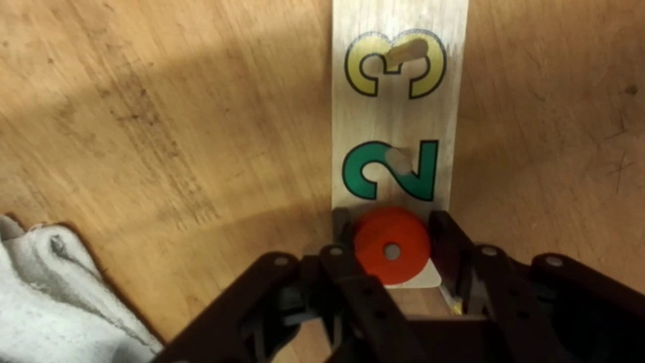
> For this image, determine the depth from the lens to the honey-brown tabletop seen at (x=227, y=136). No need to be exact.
169 millimetres.
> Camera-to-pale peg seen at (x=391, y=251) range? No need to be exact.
It's roughly 159 millimetres from the lens.
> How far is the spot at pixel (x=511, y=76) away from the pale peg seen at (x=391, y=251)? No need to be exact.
I'd say 94 millimetres.
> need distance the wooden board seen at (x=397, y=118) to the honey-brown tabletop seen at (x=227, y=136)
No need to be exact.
It comes to 77 millimetres.
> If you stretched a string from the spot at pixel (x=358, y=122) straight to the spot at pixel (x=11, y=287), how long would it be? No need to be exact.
Roughly 170 millimetres.
